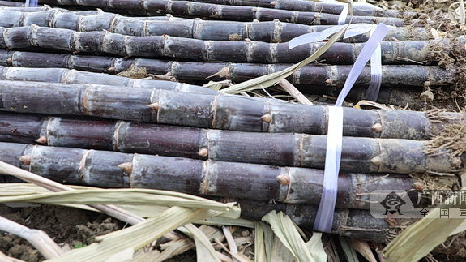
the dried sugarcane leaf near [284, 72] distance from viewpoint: 69.5 centimetres
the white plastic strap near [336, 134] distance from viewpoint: 58.2 centimetres
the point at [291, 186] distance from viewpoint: 56.8 centimetres
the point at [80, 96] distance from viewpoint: 60.5 centimetres
